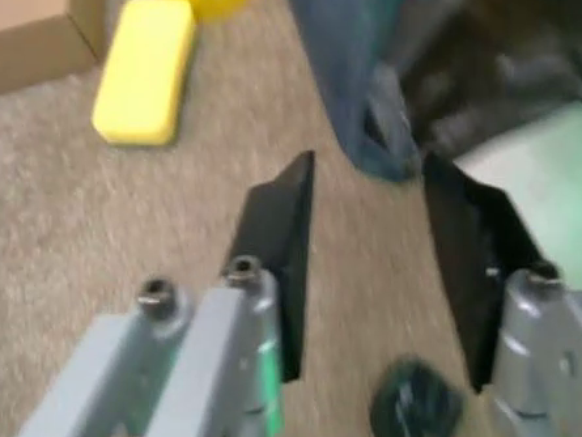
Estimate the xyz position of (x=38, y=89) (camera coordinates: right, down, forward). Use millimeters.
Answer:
(-244, -95, 433)

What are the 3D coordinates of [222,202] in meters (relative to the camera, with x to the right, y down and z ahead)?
(-0.056, -0.011, 0.370)

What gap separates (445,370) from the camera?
31.2cm

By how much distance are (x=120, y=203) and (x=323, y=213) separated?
0.176 metres

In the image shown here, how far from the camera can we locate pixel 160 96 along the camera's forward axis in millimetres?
375

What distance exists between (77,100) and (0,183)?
8.5 cm

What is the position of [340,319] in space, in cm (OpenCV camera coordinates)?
(4.0, 5.9, 33.1)

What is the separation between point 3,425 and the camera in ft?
1.122

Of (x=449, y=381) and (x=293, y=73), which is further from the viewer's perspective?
(x=293, y=73)

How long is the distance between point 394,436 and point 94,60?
1.217 ft

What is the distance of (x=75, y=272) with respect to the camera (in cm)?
36.9

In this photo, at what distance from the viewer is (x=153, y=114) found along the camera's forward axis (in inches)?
14.61

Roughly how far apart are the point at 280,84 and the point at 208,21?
95mm

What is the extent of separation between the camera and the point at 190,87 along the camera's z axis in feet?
1.336

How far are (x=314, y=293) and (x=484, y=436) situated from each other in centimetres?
14.5

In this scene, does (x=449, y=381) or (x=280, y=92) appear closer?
(x=449, y=381)

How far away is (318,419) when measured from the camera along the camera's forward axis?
0.315 metres

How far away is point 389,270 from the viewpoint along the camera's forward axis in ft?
1.101

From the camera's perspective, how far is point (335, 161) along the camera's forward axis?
36.6 centimetres

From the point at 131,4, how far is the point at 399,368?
13.46 inches
